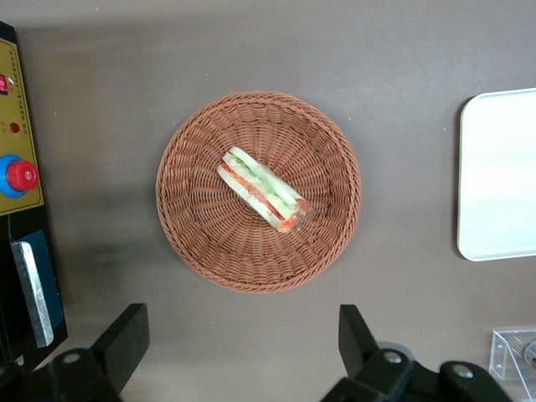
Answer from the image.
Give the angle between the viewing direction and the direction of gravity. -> 12°.
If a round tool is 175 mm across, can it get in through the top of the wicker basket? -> Yes.
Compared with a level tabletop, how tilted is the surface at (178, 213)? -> 61°.
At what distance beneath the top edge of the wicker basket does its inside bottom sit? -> 47 mm.
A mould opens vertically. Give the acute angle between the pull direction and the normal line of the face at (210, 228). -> 3°.
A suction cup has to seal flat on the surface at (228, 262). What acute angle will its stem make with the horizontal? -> 35°.
